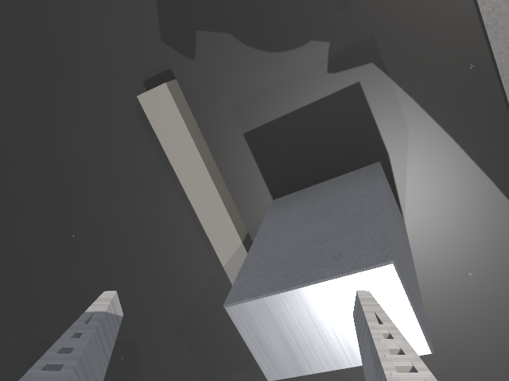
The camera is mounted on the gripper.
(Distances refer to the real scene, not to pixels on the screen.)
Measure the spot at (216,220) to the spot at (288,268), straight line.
106 mm.
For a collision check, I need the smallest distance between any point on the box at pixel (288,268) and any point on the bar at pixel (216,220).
28 mm.
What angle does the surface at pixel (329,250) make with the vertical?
0 deg.
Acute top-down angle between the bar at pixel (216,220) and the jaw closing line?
67 deg.
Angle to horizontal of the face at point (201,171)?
0 deg.
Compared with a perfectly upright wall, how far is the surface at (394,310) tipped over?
90 deg.
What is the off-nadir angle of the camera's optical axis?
27 deg.
